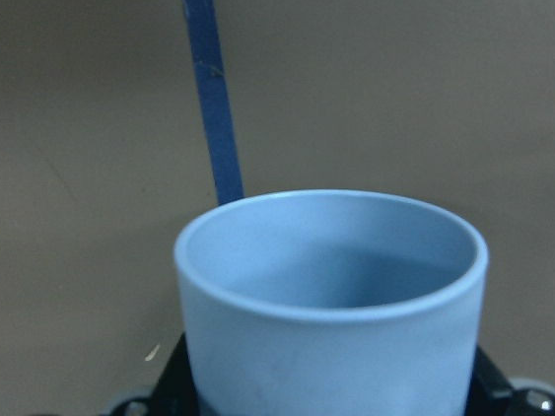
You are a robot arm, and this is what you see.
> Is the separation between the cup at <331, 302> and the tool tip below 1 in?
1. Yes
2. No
1. Yes
